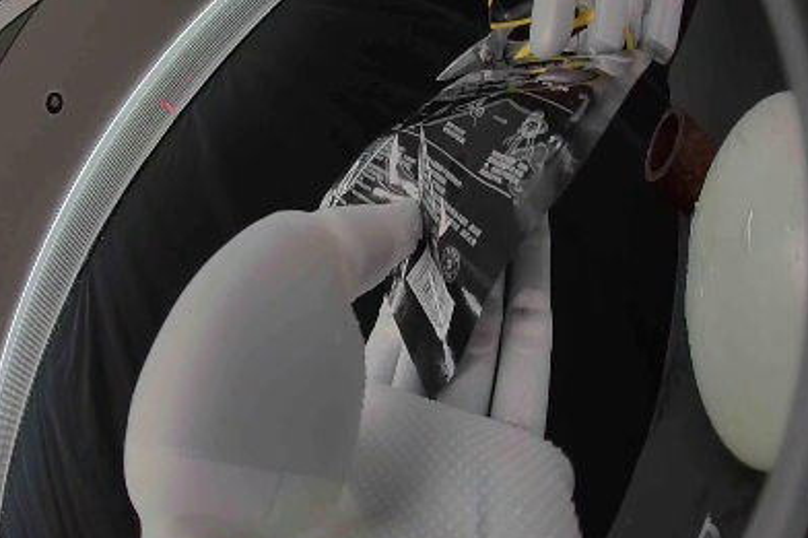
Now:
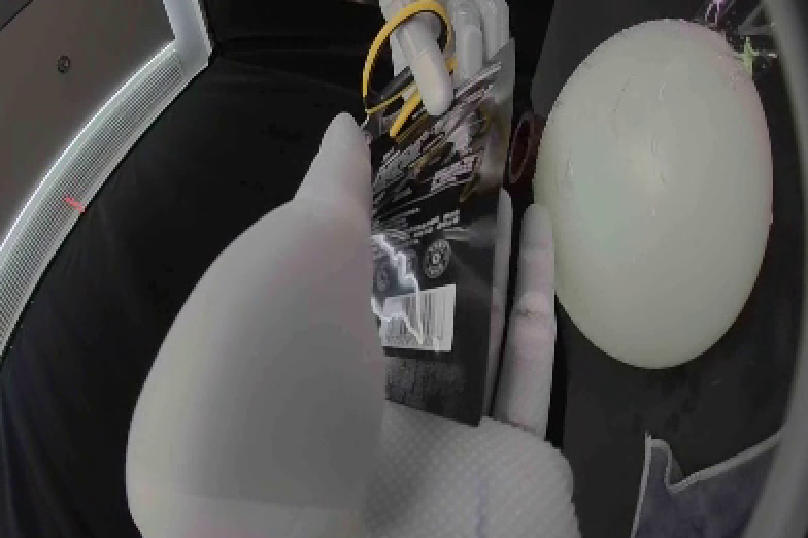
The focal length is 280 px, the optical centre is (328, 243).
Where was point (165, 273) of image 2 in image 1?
[258, 183]
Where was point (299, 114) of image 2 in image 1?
[407, 36]
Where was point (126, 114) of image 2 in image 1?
[223, 23]
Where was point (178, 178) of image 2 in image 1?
[275, 89]
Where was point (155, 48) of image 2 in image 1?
out of view
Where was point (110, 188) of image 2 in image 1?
[205, 95]
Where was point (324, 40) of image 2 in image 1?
out of view
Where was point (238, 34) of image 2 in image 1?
out of view
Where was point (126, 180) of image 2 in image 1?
[222, 88]
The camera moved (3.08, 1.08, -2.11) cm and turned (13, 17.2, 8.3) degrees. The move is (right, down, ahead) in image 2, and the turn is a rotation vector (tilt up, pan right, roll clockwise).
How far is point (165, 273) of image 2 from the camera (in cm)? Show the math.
Same point in image 1: (258, 183)
Lens distortion: too large to triangulate
Depth ≈ 75.2 cm
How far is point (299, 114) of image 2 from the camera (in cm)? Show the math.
Same point in image 1: (407, 36)
Lens distortion: too large to triangulate
Depth ≈ 100.5 cm
